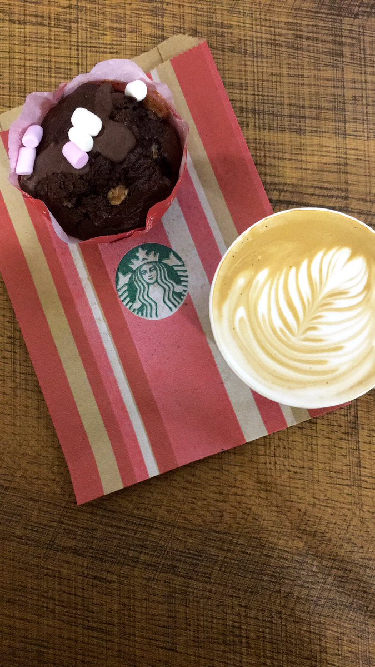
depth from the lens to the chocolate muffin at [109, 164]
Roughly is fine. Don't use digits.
thirty-three centimetres
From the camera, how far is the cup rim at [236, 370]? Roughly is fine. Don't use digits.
thirty-four centimetres
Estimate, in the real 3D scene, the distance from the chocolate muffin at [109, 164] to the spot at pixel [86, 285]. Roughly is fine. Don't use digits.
eight centimetres
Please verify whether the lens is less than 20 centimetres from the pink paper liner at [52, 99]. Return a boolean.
false
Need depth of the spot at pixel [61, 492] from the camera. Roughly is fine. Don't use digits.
thirty-eight centimetres
